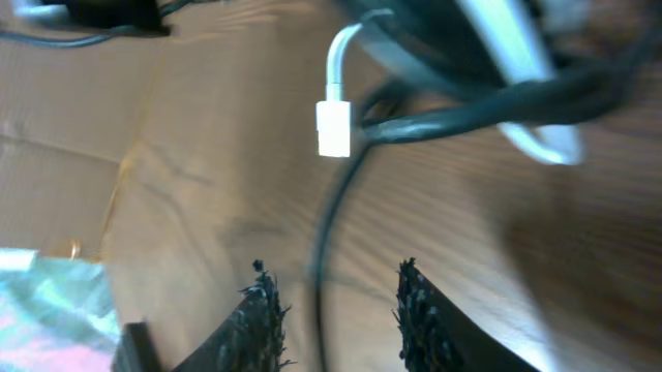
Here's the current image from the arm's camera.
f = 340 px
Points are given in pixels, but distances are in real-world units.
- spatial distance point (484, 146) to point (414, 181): 1.5 inches
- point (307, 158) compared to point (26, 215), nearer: Point (307, 158)
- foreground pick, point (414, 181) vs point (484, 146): Point (484, 146)
